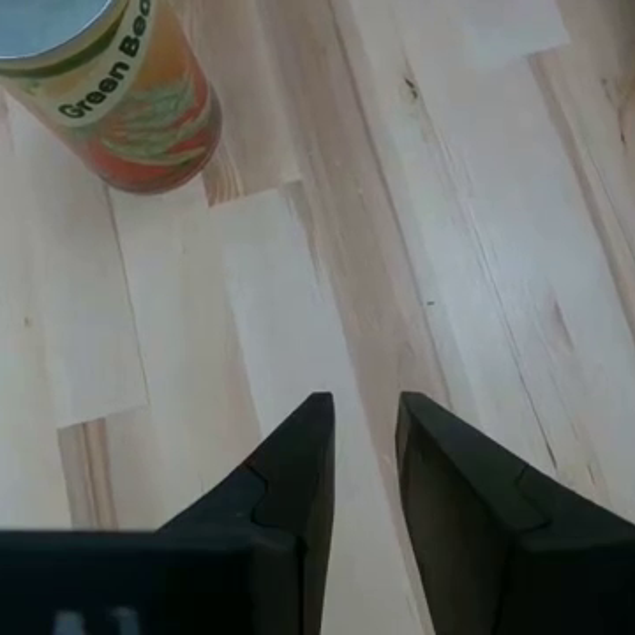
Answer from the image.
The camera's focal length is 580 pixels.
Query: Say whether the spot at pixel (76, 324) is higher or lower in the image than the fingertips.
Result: Higher.
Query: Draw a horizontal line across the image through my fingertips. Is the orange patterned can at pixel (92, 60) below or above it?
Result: Above.
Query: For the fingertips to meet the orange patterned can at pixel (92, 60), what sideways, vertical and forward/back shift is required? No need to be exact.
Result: Left 79 mm; up 70 mm; forward 97 mm.
